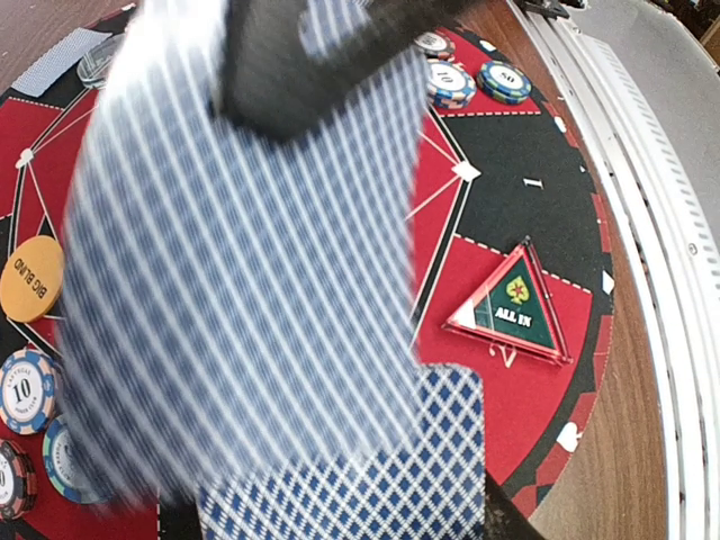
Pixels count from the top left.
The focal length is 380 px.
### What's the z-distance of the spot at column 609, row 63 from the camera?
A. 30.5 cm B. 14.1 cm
A

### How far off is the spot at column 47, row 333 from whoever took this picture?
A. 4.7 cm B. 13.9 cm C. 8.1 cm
B

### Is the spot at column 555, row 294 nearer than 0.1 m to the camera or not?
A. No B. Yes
A

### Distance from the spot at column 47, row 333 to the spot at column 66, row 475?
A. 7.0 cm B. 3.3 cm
A

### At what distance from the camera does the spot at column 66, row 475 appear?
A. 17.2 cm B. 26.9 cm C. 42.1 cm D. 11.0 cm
D

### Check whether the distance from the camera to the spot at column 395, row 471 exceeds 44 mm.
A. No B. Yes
B

